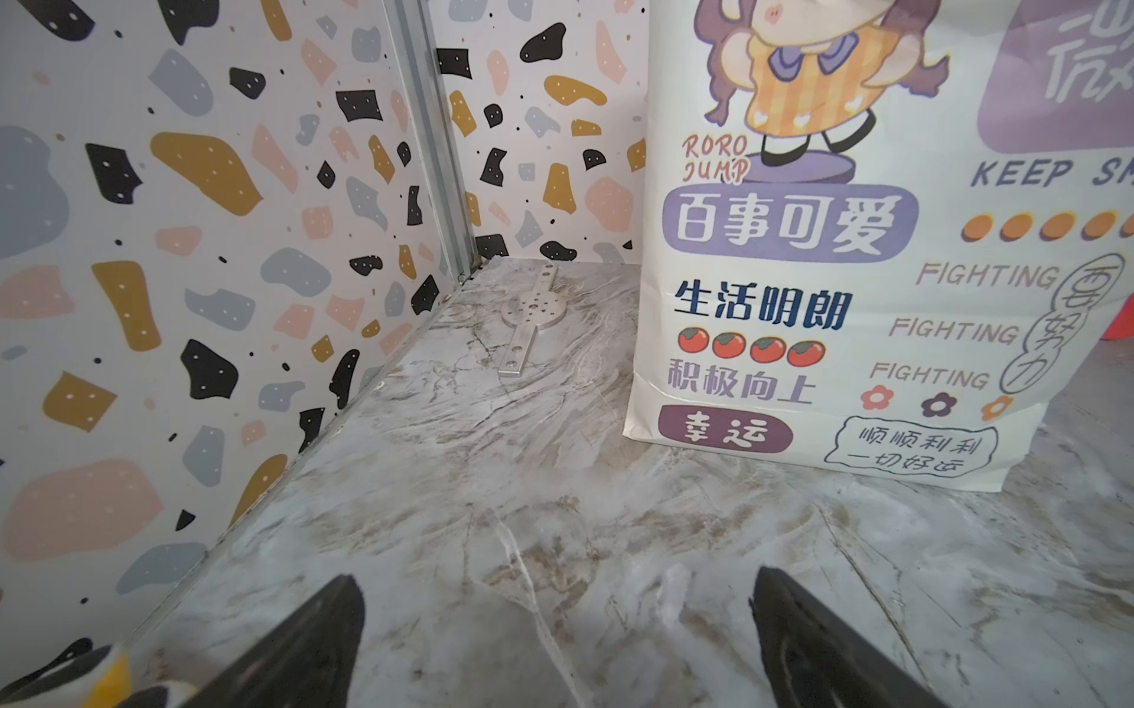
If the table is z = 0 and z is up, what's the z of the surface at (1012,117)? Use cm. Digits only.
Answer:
17.2
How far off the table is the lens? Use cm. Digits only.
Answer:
20.1
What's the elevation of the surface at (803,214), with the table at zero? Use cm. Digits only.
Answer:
14.2
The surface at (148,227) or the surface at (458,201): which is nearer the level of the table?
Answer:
surface at (458,201)
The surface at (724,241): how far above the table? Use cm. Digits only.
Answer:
13.0
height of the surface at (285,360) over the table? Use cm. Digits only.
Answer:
2.4
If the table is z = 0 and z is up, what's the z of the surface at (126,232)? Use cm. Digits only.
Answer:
14.1
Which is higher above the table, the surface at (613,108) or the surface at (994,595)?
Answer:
surface at (613,108)
